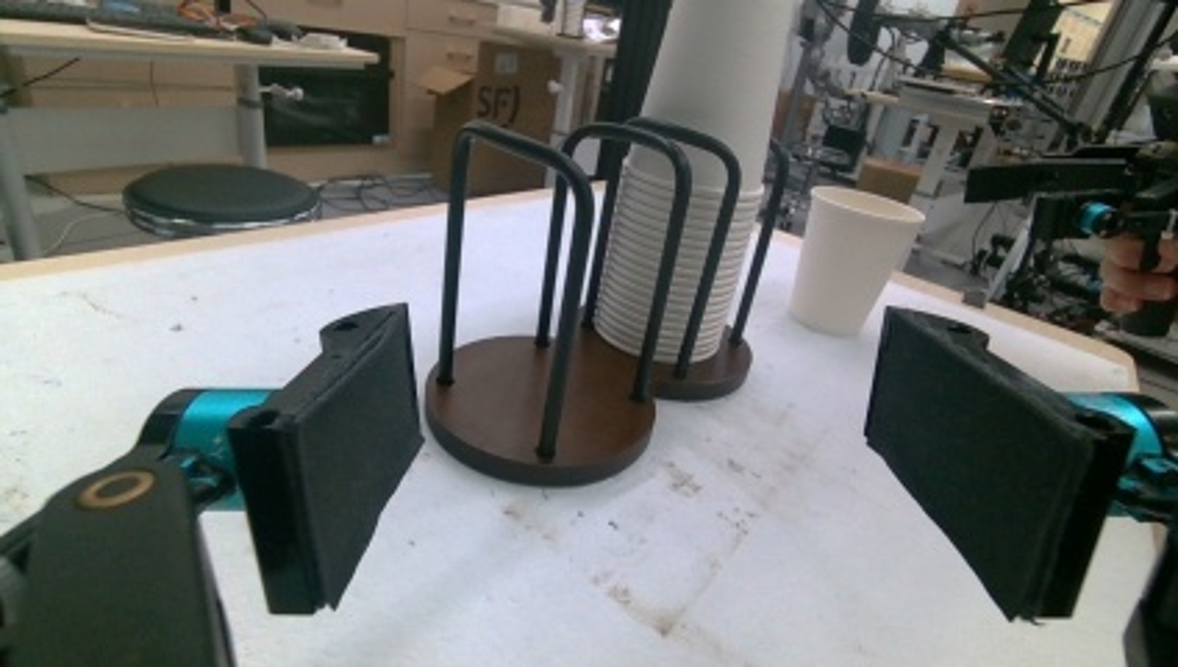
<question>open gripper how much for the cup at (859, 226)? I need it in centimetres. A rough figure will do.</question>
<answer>~6 centimetres</answer>
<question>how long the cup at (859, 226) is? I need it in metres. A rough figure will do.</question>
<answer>~0.11 metres</answer>
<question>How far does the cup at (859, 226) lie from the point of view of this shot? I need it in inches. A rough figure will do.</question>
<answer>~16 inches</answer>
